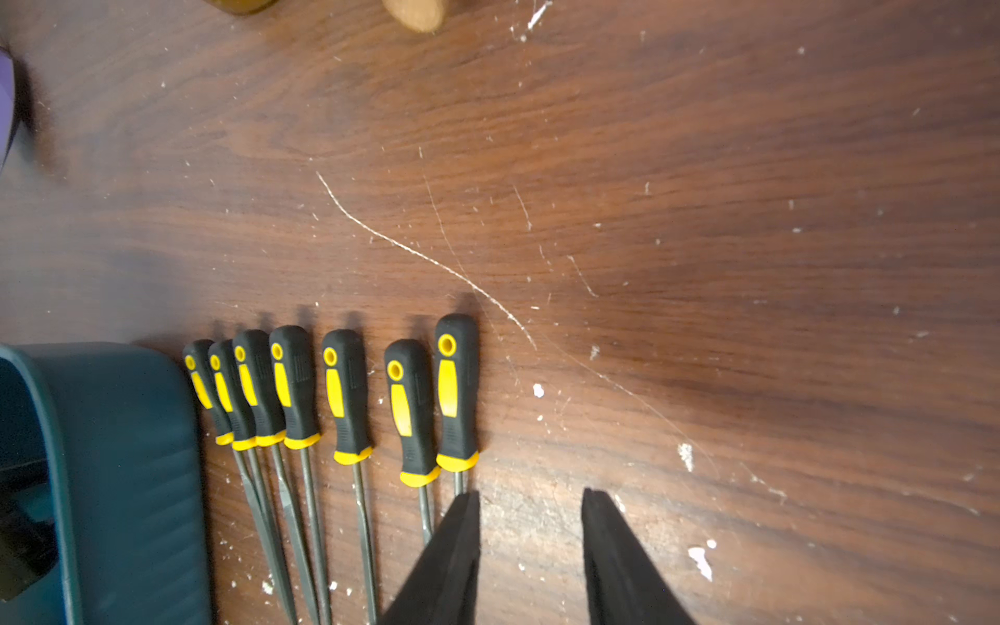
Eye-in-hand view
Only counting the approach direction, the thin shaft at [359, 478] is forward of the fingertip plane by 6.5 centimeters.
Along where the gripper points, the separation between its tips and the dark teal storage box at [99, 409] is 9.6 centimeters.
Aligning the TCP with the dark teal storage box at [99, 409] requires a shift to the left.
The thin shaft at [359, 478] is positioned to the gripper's left.
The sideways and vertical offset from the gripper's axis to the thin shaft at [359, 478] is 8.5 centimeters left and 6.5 centimeters down.
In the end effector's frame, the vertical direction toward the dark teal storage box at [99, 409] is down.
